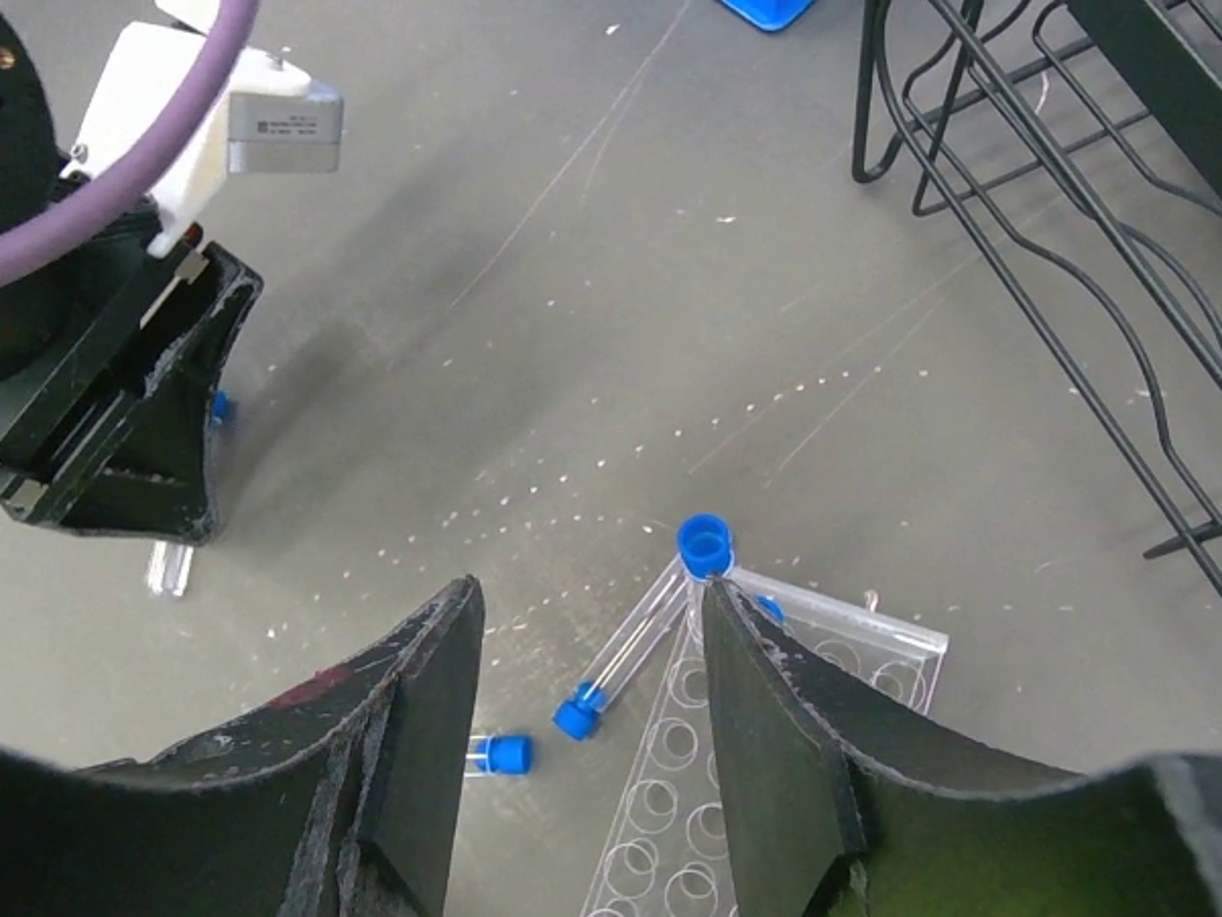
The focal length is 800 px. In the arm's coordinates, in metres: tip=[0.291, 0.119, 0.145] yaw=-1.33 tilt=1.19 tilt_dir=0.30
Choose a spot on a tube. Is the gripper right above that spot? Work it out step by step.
Tube: at (643, 631)
Going straight down, the gripper lands at: (651, 670)
Offset right in the picture ≈ -0.003 m
Offset up in the picture ≈ 0.013 m
Picture right, in the arm's axes = (cos(yaw), sin(yaw)) = (cos(-1.33), sin(-1.33)) = (0.238, -0.971)
Picture up, in the arm's axes = (-sin(yaw), cos(yaw)) = (0.971, 0.238)
Move = offset right * picture right + offset up * picture up = -0.003 * (0.238, -0.971) + 0.013 * (0.971, 0.238) = (0.012, 0.006) m
Target = tip + move = (0.291, 0.119) + (0.012, 0.006) = (0.303, 0.125) m
Distance to move = sqrt(0.012^2 + 0.006^2) = 0.013 m
Lined up (within 0.02 m)? 0.013 < 0.02, so yes
